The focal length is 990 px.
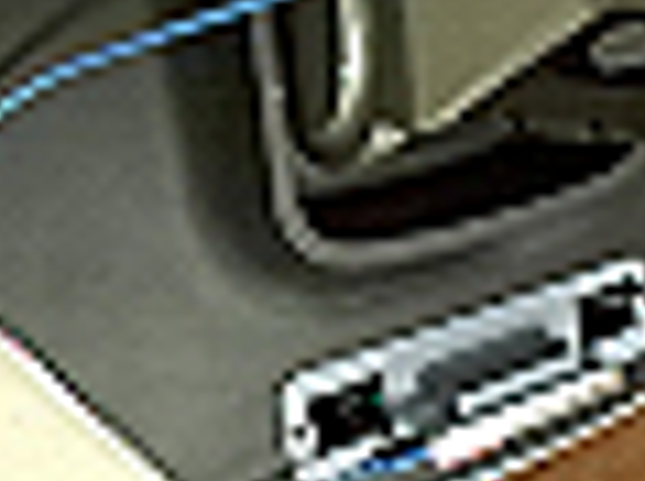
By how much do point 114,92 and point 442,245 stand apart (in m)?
0.161

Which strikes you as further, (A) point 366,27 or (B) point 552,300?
(B) point 552,300

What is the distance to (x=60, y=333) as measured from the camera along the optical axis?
40.2 centimetres

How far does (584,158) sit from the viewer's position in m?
0.496

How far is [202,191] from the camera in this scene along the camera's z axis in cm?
41.4

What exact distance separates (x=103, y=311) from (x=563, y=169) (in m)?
0.231

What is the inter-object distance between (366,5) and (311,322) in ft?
0.529

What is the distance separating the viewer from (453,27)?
12.67 inches

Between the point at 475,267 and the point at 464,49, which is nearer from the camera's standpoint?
the point at 464,49

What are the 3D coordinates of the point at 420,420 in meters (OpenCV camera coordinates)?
(0.047, 0.085, 0.478)

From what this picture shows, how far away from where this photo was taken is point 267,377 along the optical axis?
0.448 metres

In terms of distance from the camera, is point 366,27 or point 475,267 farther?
point 475,267

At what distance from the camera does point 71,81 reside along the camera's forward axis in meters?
0.386

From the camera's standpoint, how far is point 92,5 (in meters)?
0.384

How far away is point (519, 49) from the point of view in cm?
30.6

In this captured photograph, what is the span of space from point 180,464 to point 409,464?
4.02 inches

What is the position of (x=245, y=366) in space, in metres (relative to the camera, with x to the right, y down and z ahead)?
(-0.034, 0.055, 0.442)
